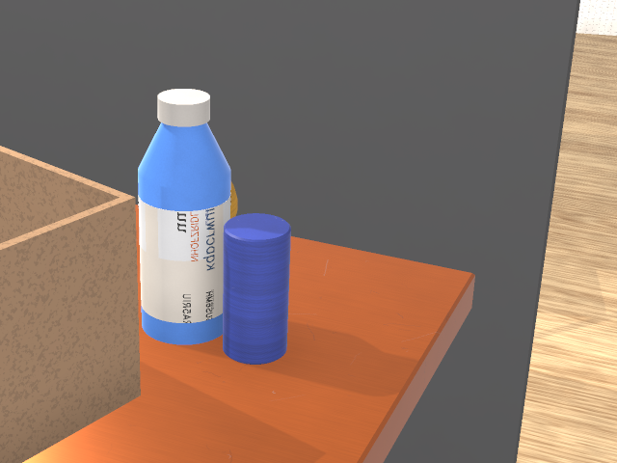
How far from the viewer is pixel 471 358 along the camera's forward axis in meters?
1.101

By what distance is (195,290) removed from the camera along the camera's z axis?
0.671 m

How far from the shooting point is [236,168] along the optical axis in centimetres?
111.9

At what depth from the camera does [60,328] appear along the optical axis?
0.568 meters

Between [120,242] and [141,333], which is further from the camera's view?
[141,333]

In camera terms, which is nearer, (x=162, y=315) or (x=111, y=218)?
(x=111, y=218)

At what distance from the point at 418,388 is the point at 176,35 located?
0.529 m

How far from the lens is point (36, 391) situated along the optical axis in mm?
567

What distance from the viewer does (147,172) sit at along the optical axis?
2.134 ft

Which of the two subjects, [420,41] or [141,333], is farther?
[420,41]

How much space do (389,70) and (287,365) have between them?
0.425 meters

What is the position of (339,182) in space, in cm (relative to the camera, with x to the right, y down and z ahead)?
(3.0, -4.6, 108.2)

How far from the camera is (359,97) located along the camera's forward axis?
104.2cm

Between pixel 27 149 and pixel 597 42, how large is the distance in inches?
119.81

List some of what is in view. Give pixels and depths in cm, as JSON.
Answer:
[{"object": "cylinder", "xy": [255, 287], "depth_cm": 64.6}]

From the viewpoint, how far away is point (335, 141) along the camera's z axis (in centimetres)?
106.7

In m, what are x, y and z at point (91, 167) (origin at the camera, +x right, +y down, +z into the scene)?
(-0.227, -0.067, 1.185)

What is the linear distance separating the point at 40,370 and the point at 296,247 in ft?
0.939
